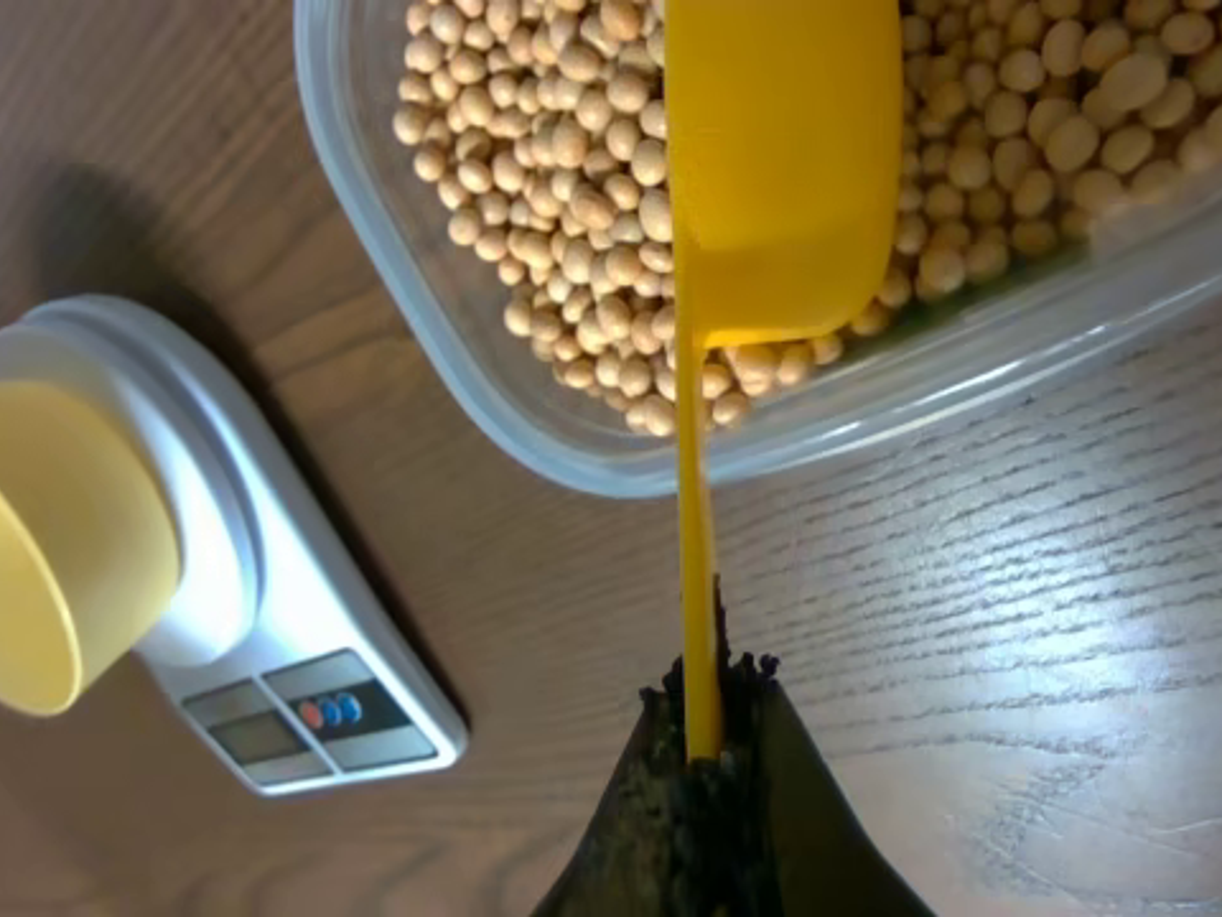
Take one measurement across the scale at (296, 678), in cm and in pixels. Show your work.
Real size ≈ 21.6 cm
Edge pixels: (47, 303), (361, 779)
Size in pixels = √((361 - 47)² + (779 - 303)²) = 570 px
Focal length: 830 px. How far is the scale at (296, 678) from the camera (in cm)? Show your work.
Distance = focal length · real size / size in pixels = 830 · 21.6 / 570 = 31.5 cm
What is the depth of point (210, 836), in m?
0.467
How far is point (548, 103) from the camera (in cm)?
14.6
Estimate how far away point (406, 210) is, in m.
0.154
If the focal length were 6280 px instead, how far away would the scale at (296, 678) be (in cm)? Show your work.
Distance = focal length · real size / size in pixels = 6280 · 21.6 / 570 = 238.0 cm
